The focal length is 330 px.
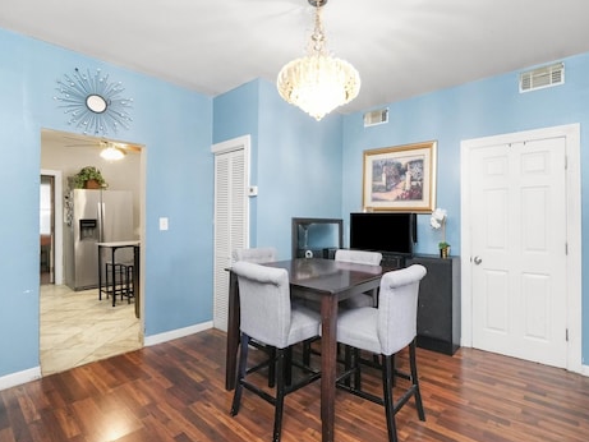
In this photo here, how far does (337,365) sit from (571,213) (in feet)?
7.75

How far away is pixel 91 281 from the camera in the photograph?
6004mm

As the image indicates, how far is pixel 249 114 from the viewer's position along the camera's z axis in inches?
139

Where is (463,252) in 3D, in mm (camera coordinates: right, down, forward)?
(1743, 317, 3301)

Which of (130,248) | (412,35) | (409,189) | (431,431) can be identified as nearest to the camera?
(431,431)

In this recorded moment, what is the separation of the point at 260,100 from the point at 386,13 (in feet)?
5.10

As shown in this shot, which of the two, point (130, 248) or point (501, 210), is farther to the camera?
point (130, 248)

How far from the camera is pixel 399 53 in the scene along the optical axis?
9.03 ft

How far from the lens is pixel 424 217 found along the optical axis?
3.60 metres

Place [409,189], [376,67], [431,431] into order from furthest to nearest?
[409,189]
[376,67]
[431,431]

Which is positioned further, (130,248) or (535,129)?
(130,248)

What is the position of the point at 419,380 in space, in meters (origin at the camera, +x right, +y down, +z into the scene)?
(1.02, 1.28, 2.65)

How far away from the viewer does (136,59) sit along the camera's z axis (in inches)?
122

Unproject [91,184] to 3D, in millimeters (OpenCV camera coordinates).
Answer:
(-3522, -652, 6118)

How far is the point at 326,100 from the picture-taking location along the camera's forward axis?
6.72 ft

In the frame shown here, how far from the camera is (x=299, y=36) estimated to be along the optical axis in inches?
101

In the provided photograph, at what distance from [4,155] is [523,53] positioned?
13.9ft

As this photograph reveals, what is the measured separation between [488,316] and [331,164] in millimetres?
2455

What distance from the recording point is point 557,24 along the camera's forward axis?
2247 mm

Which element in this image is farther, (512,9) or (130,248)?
(130,248)

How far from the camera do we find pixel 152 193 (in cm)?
353

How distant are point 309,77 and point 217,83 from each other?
6.26 feet

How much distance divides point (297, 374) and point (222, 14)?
9.24 ft
